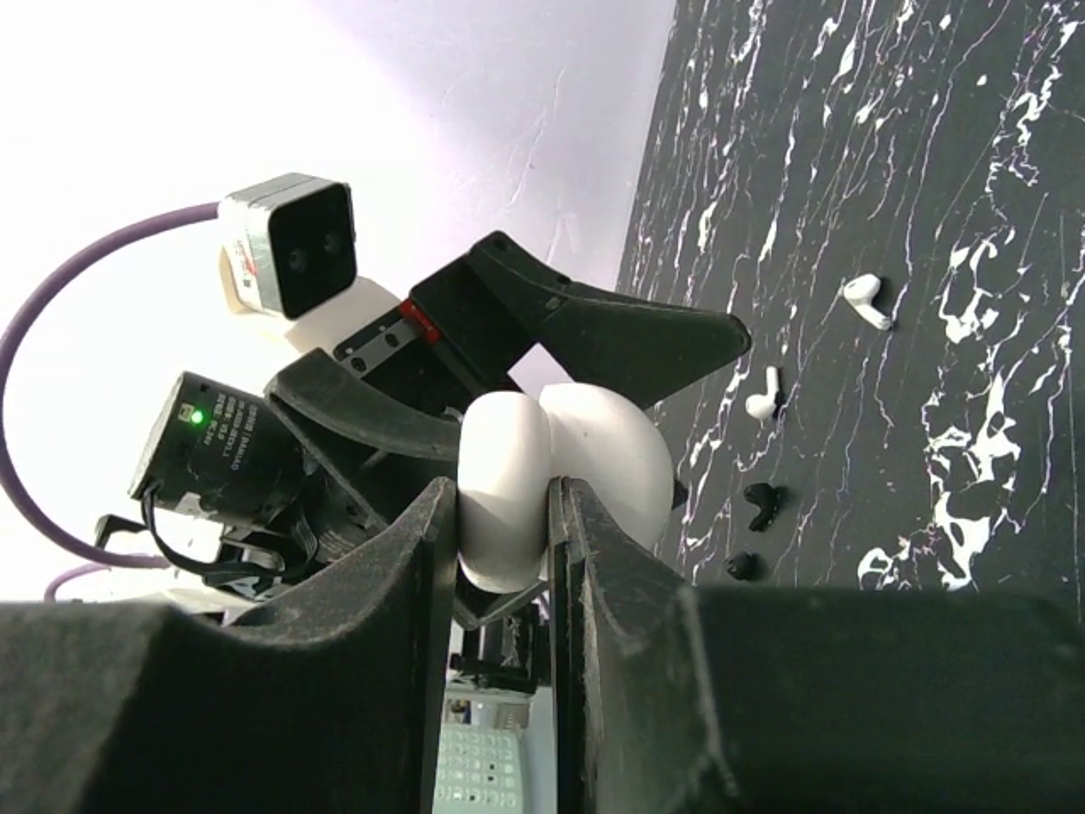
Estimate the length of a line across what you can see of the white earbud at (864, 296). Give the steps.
True span ≈ 2.4 cm
Edges: (859, 276), (871, 324)
Span in the image = √((871 - 859)² + (324 - 276)²) = 49 px
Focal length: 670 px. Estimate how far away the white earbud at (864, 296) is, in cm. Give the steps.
Distance from the camera = focal length · true span / span in the image = 670 · 2.4 / 49 = 32.8 cm
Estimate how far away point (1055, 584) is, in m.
0.208
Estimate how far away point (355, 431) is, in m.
0.189
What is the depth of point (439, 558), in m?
0.108
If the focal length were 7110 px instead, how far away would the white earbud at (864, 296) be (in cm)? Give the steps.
Distance from the camera = focal length · true span / span in the image = 7110 · 2.4 / 49 = 348.2 cm
